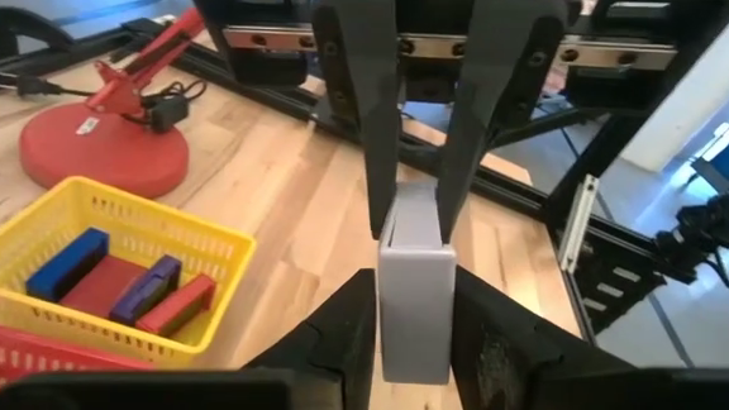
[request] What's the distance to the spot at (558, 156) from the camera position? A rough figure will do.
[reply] 352 centimetres from the camera.
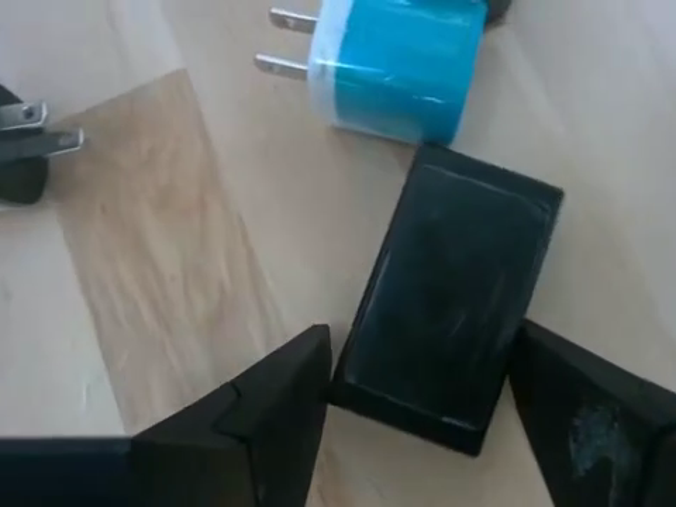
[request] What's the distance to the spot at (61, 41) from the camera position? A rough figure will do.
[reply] 14 centimetres from the camera.
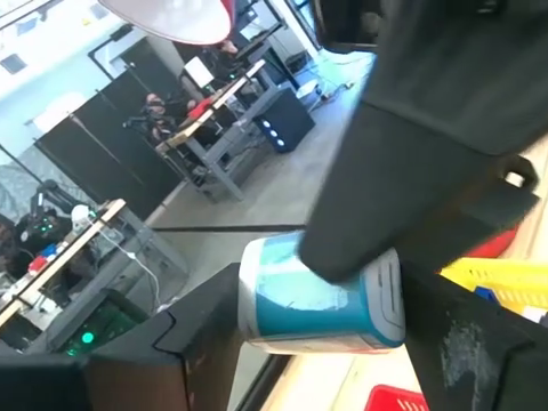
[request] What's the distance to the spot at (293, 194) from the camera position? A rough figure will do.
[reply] 305 centimetres from the camera.
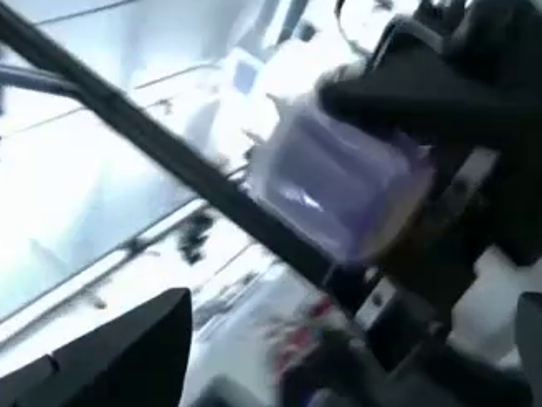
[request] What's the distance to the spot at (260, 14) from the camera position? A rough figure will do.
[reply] 345 centimetres from the camera.
